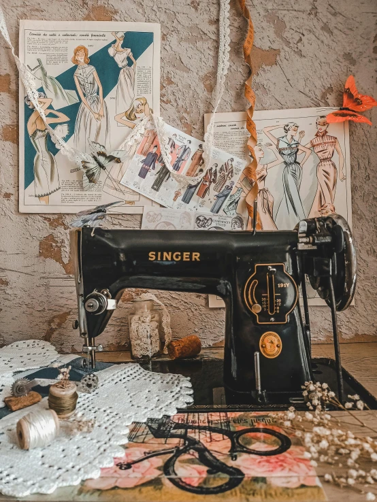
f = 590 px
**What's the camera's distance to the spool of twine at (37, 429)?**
About 0.604 m.

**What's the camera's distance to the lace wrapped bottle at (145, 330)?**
About 0.844 m.

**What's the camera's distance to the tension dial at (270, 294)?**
About 0.712 m.

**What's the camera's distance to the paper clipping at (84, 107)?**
About 0.910 m.

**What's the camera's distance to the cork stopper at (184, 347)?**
About 0.831 m.

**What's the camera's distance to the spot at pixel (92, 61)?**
About 0.906 m.

